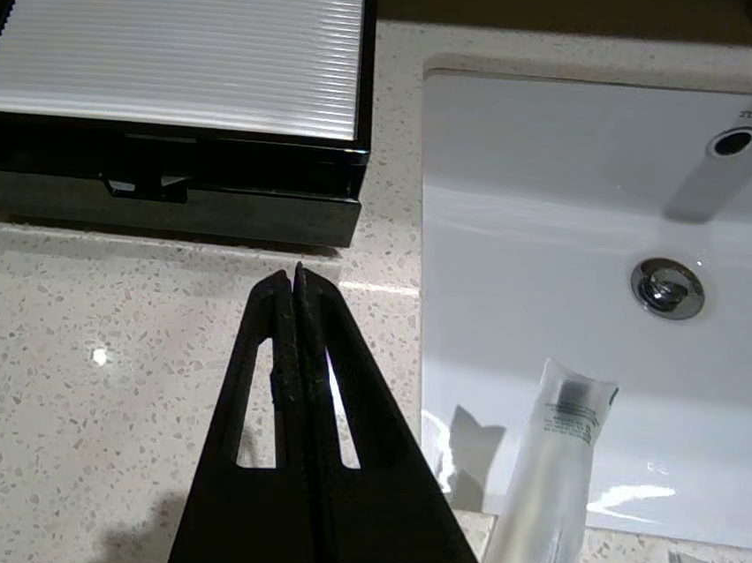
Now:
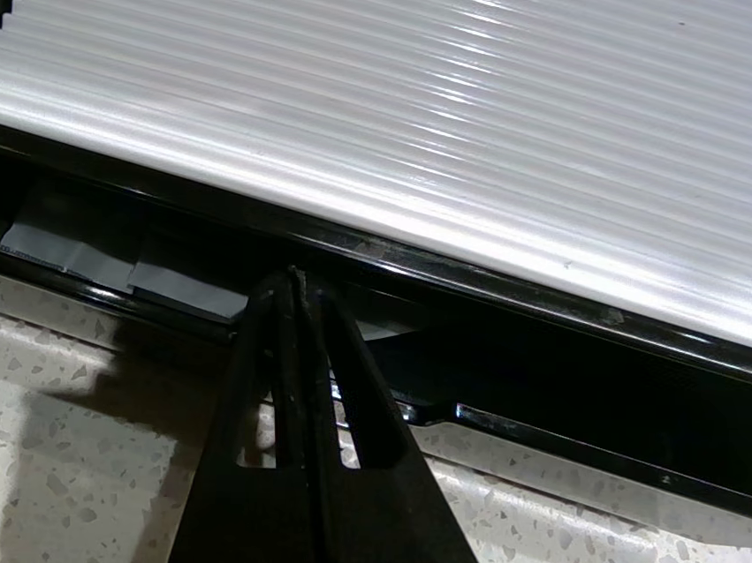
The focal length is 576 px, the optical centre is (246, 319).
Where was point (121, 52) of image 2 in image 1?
[36, 75]
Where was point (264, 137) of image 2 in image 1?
[99, 96]
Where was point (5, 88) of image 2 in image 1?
out of view
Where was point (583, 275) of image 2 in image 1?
[230, 122]
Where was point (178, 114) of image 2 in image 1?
[63, 94]
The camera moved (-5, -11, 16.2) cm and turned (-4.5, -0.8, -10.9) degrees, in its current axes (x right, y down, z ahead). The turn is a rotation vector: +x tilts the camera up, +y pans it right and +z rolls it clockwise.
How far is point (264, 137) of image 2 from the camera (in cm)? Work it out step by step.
Same point in image 1: (99, 96)
Lens distortion: small
With the camera's turn undone = (99, 96) rotated by (4.5, 0.8, 10.9) degrees = (153, 19)
Disparity in y = 19 - 137 = -118 px
Pixels from centre = 19 - 319 = -300 px
Depth = (focal length · move down - pixels from centre · move ahead) / disparity = (576 · (-11) - (-300) · 16.2) / (-118) = (-6336 - (-4860)) / (-118) = -1476 / (-118) = 12.5 cm
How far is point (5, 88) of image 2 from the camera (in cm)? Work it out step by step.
Same point in image 1: out of view, so can't triangulate
Depth ≈ 12.3 cm
